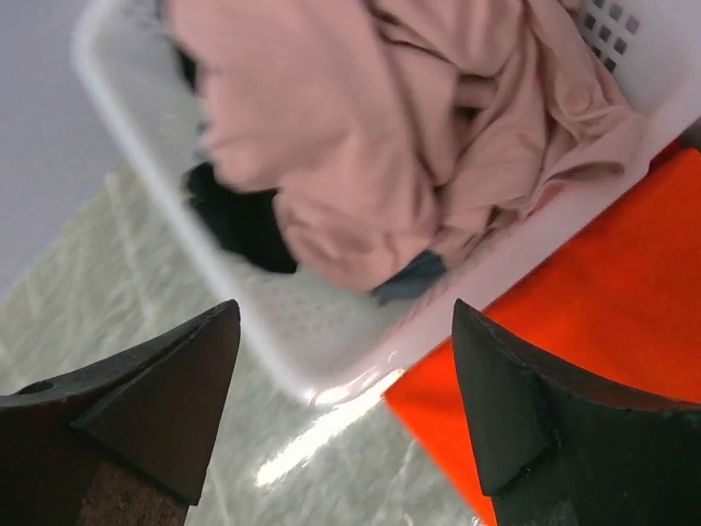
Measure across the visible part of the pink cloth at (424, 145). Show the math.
True span ~ 20.0 cm
Edge pixels: (207, 145), (635, 145)
Span in the image = 635 - 207 = 428 px
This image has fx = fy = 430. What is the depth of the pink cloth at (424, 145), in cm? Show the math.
Depth = focal length * true span / span in the image = 430 * 20.0 / 428 = 20.1 cm
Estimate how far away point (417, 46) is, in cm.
21.5
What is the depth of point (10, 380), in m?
0.466
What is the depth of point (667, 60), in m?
0.192
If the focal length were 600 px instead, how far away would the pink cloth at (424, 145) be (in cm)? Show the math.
Depth = focal length * true span / span in the image = 600 * 20.0 / 428 = 28.0 cm
